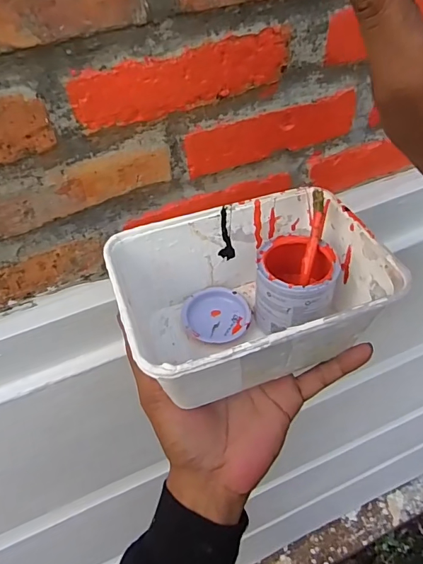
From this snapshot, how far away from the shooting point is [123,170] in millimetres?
332

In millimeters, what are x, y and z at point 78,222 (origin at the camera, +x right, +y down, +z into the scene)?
(-108, -49, 350)

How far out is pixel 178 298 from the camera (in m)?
0.343

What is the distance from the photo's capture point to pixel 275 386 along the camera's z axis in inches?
12.57

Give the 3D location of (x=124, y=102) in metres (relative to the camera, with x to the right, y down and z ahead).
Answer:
(-0.061, -0.125, 0.298)

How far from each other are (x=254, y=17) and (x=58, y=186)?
0.599 feet

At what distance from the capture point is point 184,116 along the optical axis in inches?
12.83

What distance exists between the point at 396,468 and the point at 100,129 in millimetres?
1559

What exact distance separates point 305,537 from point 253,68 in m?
1.462

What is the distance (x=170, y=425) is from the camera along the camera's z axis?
0.951 feet

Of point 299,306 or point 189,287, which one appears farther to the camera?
point 189,287

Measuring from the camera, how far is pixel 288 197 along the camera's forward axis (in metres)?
0.324

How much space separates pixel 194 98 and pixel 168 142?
39 millimetres

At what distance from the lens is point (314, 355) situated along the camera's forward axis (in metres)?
0.292

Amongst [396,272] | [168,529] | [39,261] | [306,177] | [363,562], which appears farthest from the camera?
[363,562]

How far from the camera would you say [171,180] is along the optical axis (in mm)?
358

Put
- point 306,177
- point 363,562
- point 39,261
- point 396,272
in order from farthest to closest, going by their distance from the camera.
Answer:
point 363,562 → point 306,177 → point 39,261 → point 396,272

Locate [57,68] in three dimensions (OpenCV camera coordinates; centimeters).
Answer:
(-9.7, -13.5, 27.1)

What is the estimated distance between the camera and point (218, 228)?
0.319m

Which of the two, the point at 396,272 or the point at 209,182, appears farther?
the point at 209,182

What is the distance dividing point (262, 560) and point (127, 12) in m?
1.530

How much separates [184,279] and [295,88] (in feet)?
0.589

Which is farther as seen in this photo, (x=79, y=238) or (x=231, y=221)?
(x=79, y=238)
